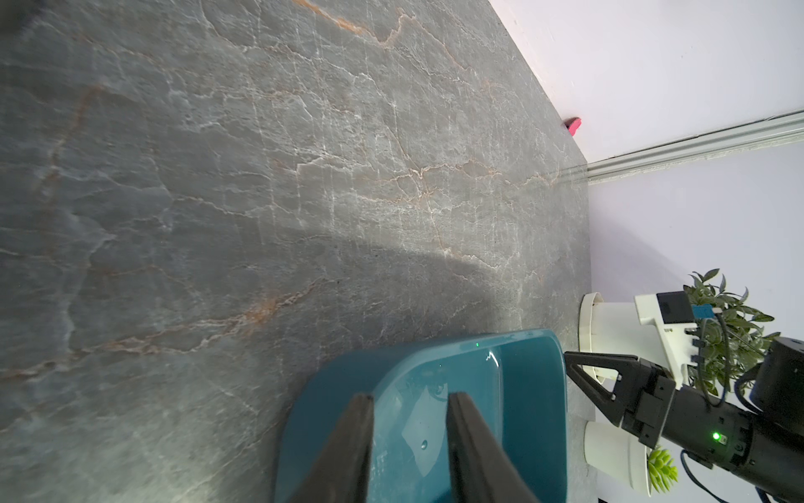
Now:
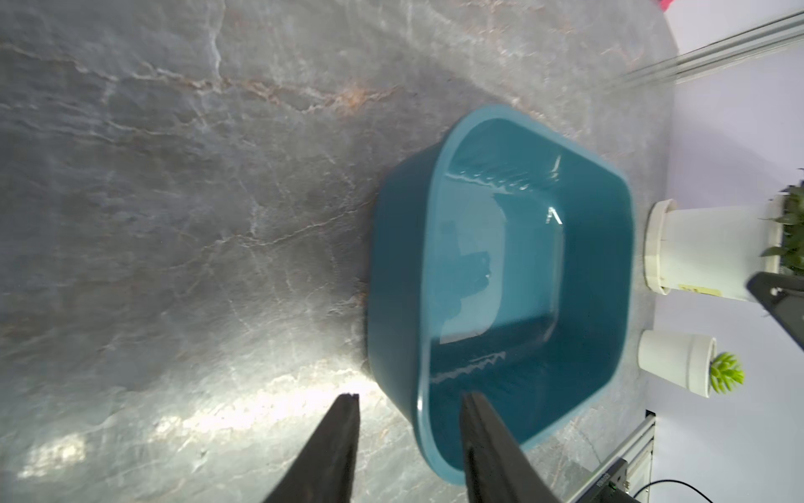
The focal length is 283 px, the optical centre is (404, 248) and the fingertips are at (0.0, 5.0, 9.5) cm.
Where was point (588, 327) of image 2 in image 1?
[531, 463]
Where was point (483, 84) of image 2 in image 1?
[414, 247]
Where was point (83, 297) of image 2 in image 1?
out of view
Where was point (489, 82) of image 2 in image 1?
[419, 243]
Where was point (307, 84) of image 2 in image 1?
[200, 317]
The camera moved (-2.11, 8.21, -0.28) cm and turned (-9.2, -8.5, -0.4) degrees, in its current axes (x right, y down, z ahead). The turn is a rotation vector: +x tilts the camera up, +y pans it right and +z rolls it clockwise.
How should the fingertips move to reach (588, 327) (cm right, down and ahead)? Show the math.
Same point in image 1: (531, 463)
Lens distortion: small, but non-square pixels can throw off triangulation
Depth: about 26.0 cm
Right of the camera: about 16.9 cm
Down from the camera: about 6.8 cm
Offset = (right, down, depth) - fingertips = (16.9, 6.8, 26.0) - (0.0, 5.0, 9.5) = (16.9, 1.8, 16.5) cm
Between the fingers? no
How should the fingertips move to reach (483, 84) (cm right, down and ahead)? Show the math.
Same point in image 1: (414, 247)
Lens distortion: small, but non-square pixels can throw off triangulation
Depth: about 21.7 cm
Right of the camera: about 6.1 cm
Down from the camera: about -11.8 cm
Offset = (right, down, depth) - fingertips = (6.1, -11.8, 21.7) - (0.0, 5.0, 9.5) = (6.1, -16.8, 12.2) cm
Between the fingers? no
